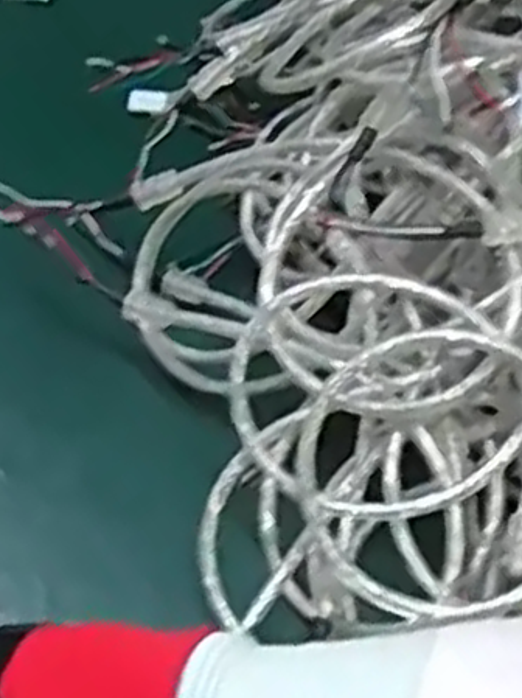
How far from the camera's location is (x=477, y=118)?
0.341 m

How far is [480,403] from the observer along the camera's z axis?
1.099ft

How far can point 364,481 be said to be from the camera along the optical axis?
0.337 meters

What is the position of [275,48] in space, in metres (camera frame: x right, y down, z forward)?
(0.006, -0.125, 0.438)

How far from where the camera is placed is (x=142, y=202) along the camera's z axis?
0.369 metres

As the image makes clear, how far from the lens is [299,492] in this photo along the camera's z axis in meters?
0.317

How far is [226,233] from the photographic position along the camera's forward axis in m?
0.415

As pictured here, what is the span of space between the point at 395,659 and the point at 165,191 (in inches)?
7.61

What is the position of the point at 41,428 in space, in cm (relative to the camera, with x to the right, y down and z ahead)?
(-7.5, 2.6, 37.3)

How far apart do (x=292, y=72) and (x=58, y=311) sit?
0.155 meters

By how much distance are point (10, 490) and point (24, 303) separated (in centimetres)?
6.2

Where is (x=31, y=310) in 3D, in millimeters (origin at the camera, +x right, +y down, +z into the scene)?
(-78, -14, 371)

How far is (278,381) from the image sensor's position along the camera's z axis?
0.363 m

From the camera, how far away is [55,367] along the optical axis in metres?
0.375

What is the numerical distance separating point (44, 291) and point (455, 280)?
13.9 centimetres

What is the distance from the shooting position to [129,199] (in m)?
0.373
